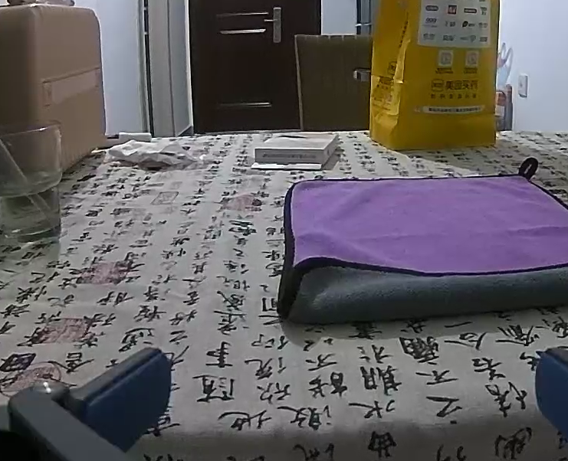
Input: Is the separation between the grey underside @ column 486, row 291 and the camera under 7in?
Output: No
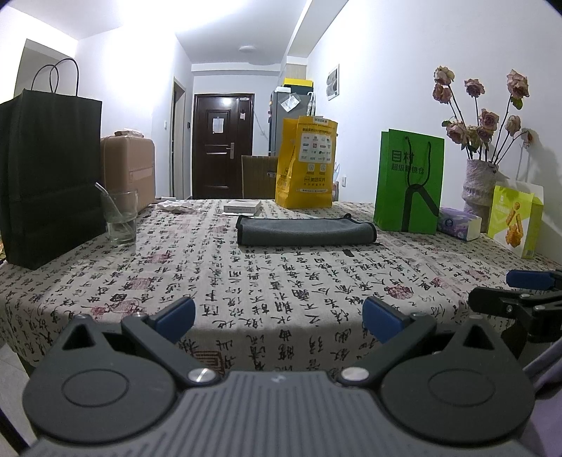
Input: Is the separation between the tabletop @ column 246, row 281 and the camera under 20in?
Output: Yes
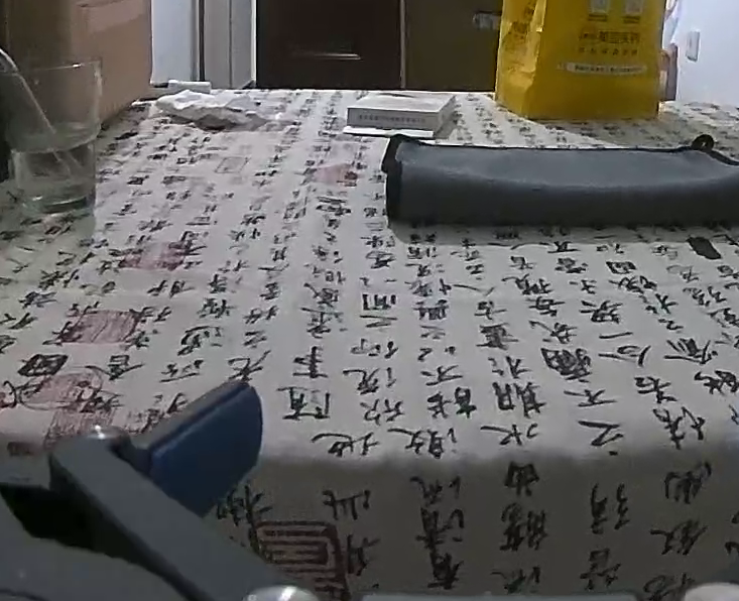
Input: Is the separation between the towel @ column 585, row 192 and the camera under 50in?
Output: Yes
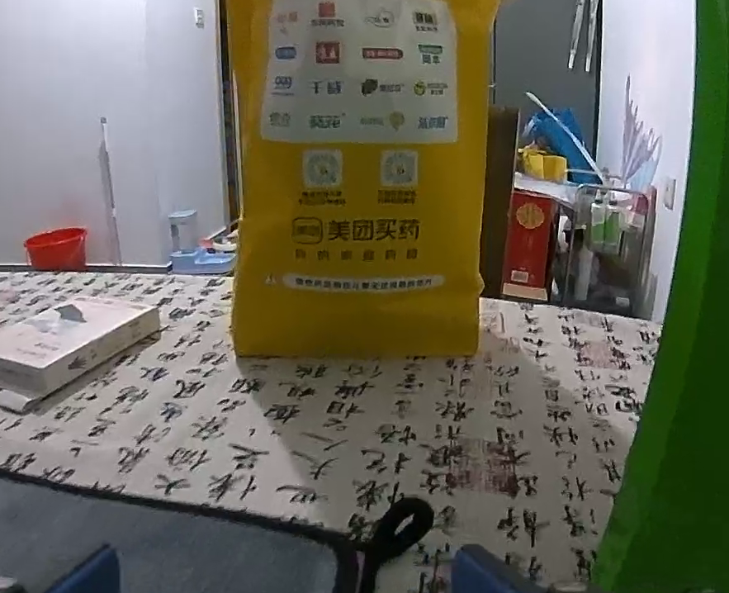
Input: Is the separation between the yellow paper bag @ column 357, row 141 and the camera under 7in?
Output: No
